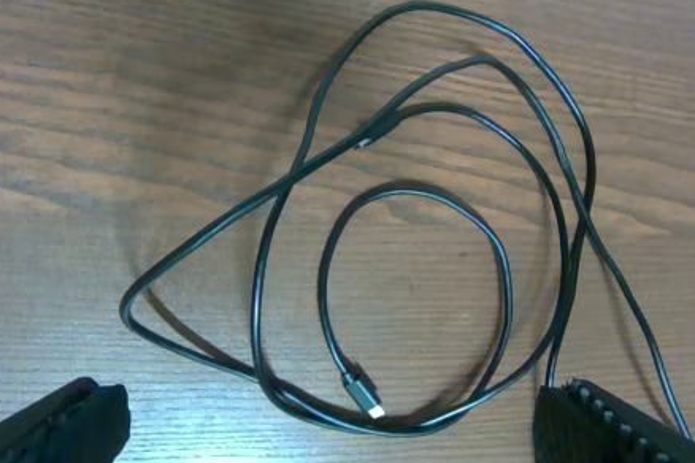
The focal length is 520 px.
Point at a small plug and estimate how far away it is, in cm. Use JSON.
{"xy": [357, 384], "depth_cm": 27.8}
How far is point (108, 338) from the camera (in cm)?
25.0
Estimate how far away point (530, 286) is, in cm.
31.9
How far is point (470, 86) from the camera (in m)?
0.314
